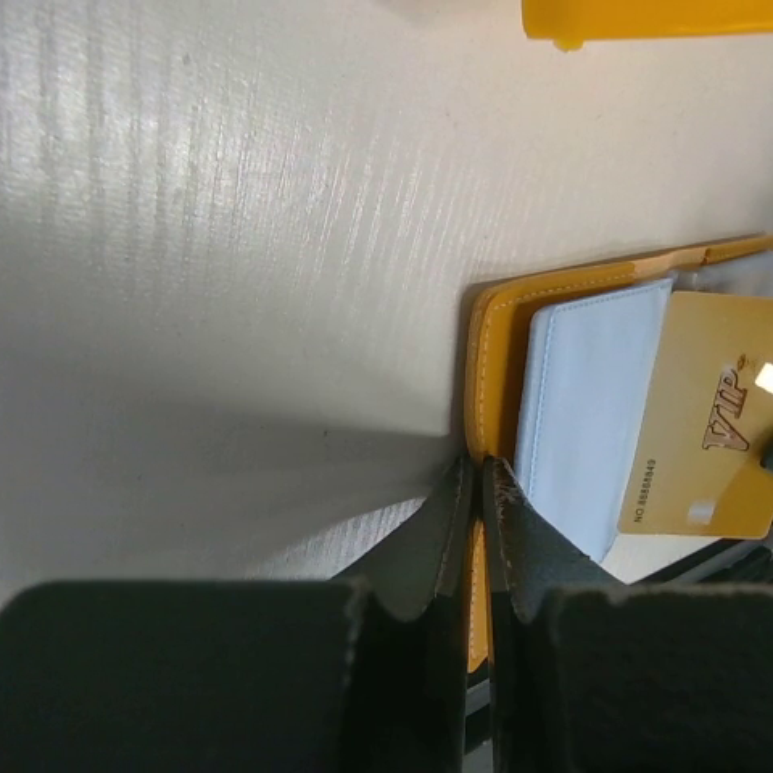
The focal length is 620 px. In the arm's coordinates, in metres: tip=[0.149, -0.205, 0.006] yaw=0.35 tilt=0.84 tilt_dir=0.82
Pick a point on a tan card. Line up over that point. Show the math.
Tan card: pixel (743, 361)
Where the gripper would land: (457, 464)
Offset right in the image ≈ 0.095 m
Offset up in the image ≈ 0.004 m
Image right, in the arm's axes = (cos(yaw), sin(yaw)) = (cos(0.35), sin(0.35)) = (0.939, 0.343)
Image up, in the arm's axes = (-sin(yaw), cos(yaw)) = (-0.343, 0.939)
Move = offset right × image right + offset up × image up = 0.095 × (0.939, 0.343) + 0.004 × (-0.343, 0.939) = (0.088, 0.036) m
New position = tip + move = (0.149, -0.205) + (0.088, 0.036) = (0.237, -0.169) m
Length of the move = √(0.088² + 0.036²) = 0.095 m
Lined up before moving (within 0.02 m)? 0.095 ≥ 0.02, so no
